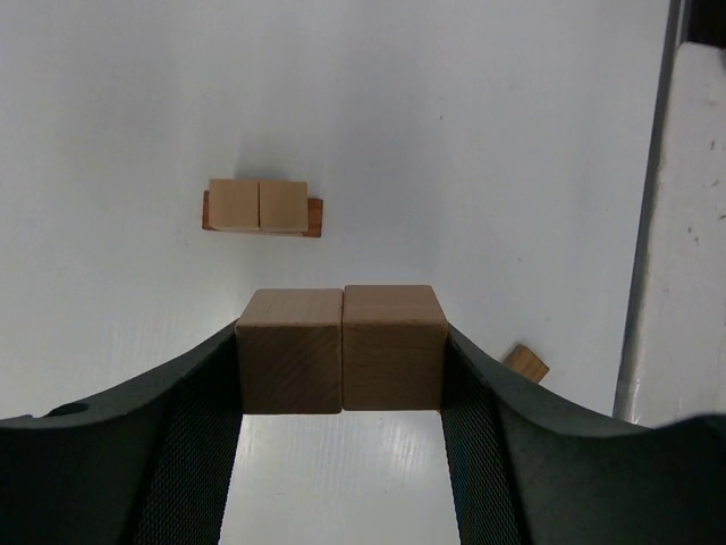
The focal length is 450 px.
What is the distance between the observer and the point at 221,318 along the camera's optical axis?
0.351 meters

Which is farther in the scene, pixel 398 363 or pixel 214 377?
pixel 398 363

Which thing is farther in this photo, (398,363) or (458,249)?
(458,249)

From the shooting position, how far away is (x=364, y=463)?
0.373m

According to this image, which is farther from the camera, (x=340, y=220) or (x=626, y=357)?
(x=626, y=357)

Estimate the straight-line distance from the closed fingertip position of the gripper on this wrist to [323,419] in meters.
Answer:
0.241

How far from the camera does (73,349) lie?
0.337 metres

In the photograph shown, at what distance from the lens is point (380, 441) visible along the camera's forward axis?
37.4 cm

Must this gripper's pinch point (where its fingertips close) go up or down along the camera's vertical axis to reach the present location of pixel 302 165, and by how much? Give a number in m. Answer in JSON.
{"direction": "up", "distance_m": 0.105}

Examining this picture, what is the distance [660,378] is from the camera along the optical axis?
40.3 cm

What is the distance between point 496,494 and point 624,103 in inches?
16.34

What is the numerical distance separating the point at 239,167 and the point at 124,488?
307mm

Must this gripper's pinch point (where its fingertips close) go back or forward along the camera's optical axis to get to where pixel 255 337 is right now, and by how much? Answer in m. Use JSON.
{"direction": "back", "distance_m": 0.023}

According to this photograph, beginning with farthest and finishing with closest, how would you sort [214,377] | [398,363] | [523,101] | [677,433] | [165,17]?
[523,101], [165,17], [398,363], [214,377], [677,433]

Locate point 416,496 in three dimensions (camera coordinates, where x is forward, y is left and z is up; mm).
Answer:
(382, -48, -191)

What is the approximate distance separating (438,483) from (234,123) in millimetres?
344

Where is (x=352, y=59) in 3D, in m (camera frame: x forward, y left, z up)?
(0.353, 0.007, 0.172)

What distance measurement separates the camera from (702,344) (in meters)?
0.408

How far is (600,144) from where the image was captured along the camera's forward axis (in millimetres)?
386

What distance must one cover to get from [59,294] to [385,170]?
0.882 feet

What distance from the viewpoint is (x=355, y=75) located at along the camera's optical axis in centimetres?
35.4

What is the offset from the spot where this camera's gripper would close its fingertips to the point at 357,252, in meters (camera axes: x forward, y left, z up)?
(0.213, -0.003, 0.036)

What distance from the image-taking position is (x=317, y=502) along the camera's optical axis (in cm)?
37.0

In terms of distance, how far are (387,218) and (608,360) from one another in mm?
240

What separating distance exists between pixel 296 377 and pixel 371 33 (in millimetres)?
318

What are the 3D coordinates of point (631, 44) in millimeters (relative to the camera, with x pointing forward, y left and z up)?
(384, -236, 202)

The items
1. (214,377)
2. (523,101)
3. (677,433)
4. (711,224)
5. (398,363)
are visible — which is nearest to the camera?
(677,433)
